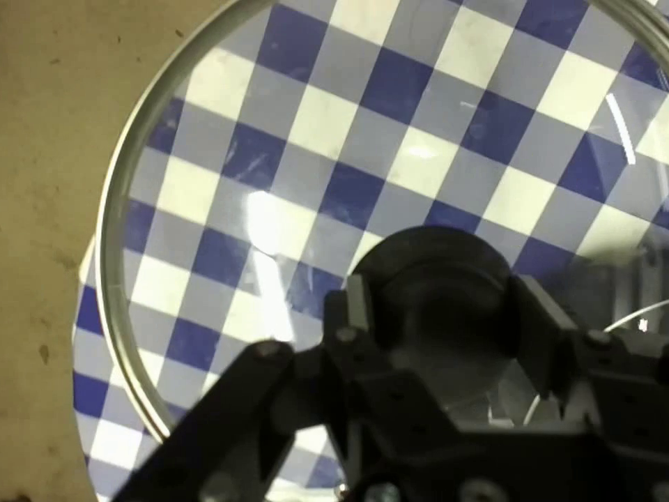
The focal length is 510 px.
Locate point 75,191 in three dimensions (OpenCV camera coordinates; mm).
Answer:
(-640, -147, 1278)

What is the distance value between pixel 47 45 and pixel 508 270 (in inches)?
51.65

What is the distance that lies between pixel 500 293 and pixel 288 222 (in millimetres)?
270

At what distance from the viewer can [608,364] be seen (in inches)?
4.50

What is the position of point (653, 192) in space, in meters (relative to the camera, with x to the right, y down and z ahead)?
(0.240, -0.044, 0.381)

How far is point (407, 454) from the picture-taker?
0.271 feet

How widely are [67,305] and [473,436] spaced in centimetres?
148.8

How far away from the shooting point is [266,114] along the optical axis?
38.2 centimetres

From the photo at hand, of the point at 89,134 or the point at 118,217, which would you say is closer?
the point at 118,217

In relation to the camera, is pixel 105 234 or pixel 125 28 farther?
pixel 125 28

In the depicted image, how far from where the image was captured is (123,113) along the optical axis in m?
1.209

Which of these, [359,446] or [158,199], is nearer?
[359,446]

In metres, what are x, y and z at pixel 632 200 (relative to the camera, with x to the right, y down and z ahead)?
(0.226, -0.038, 0.384)

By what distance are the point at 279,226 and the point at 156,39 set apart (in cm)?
93.6

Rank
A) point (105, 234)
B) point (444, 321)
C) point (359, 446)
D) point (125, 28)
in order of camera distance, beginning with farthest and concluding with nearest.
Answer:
point (125, 28) > point (105, 234) > point (444, 321) > point (359, 446)

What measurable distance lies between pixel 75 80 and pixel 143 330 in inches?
38.23

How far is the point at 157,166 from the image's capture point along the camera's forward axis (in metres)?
0.402

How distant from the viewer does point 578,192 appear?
0.383 metres

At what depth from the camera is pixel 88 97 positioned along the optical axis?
1.201 meters

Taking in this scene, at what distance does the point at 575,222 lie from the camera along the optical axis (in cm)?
39.1

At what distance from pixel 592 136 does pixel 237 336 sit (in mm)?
323

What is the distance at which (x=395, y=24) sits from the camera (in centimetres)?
35.5

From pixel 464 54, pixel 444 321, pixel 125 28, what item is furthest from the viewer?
pixel 125 28
